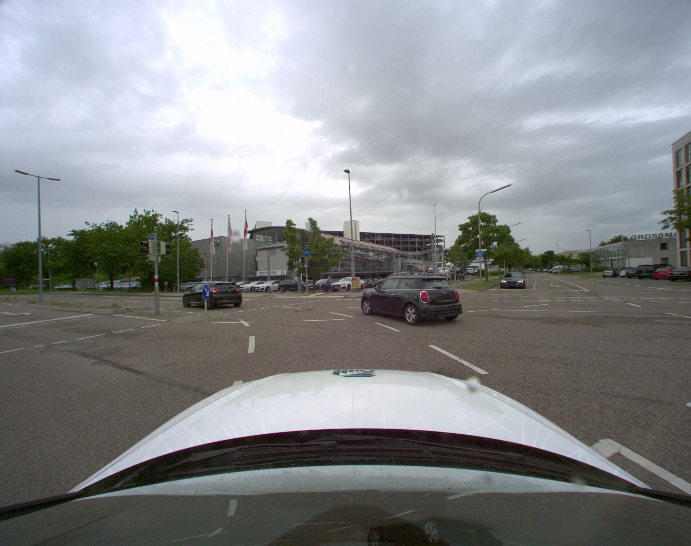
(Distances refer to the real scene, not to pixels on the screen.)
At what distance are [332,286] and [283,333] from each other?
18055 mm

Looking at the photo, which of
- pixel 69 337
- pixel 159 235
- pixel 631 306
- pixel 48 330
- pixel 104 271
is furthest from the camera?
pixel 104 271

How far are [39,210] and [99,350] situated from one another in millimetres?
25015

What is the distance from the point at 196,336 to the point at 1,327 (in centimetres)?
1031

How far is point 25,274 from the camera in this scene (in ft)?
218

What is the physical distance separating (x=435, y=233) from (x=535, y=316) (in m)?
20.4

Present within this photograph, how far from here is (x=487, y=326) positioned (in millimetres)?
6808

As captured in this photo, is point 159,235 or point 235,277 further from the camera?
point 235,277

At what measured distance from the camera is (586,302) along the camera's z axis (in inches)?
452

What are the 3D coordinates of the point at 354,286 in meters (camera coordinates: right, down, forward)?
(0.36, 1.26, 21.60)

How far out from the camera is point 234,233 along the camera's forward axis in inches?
1164

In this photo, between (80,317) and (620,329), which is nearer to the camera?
(620,329)

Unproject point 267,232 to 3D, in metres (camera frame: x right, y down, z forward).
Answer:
(-17.77, -8.25, 55.71)

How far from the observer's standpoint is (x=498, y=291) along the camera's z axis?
783 inches

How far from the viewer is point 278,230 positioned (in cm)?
5383

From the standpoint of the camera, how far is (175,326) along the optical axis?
8320 mm

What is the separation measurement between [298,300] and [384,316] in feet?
32.2

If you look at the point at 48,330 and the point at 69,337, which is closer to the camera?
the point at 69,337

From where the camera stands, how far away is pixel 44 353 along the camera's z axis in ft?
19.2

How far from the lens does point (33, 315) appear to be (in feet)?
45.3

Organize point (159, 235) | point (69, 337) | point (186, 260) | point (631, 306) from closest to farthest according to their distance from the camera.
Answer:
1. point (69, 337)
2. point (631, 306)
3. point (186, 260)
4. point (159, 235)

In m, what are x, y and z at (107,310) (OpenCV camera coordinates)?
(-12.06, 1.89, 12.85)

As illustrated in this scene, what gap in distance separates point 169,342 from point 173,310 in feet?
25.3
